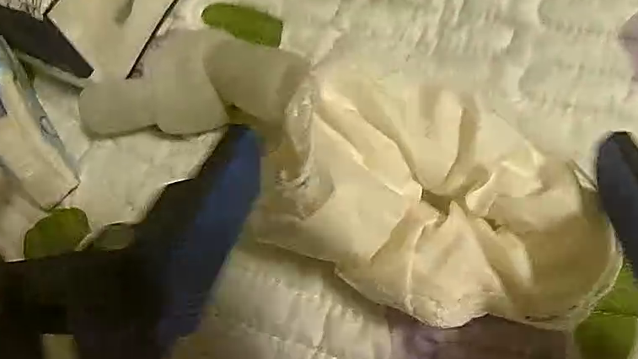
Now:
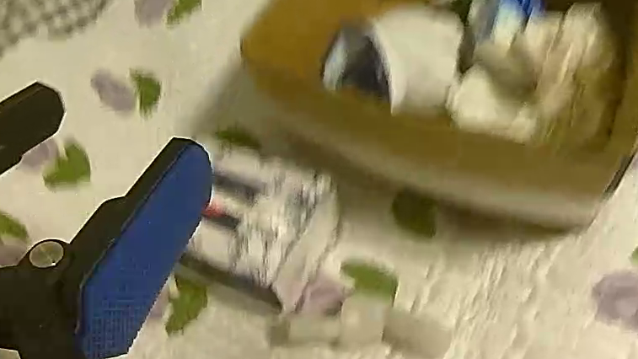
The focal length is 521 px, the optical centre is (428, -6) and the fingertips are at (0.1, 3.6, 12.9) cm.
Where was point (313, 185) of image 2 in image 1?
out of view
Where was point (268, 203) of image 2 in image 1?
out of view
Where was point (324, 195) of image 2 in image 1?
out of view
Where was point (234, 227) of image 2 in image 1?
out of view
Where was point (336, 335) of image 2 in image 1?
[149, 106]
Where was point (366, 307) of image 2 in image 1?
[187, 45]
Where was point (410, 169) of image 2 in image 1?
out of view
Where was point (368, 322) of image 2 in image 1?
[188, 71]
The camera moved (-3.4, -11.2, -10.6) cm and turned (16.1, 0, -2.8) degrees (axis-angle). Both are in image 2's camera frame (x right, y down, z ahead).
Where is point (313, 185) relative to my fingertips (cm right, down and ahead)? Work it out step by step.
Same point in image 1: out of view, so can't triangulate
Depth by eye: about 27.6 cm
Right of the camera: about -6.5 cm
Down from the camera: about 10.8 cm
From the fingertips = (right, down, depth) - fingertips = (-6.5, 10.8, 27.6) - (0.1, 3.6, 12.9) = (-6.6, 7.2, 14.7) cm
Between the fingers? no
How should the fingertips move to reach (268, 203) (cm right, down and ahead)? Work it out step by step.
Same point in image 1: out of view, so can't triangulate
Depth by eye: about 26.0 cm
Right of the camera: about -8.8 cm
Down from the camera: about 11.5 cm
From the fingertips = (right, down, depth) - fingertips = (-8.8, 11.5, 26.0) - (0.1, 3.6, 12.9) = (-8.9, 7.9, 13.1) cm
Between the fingers? no
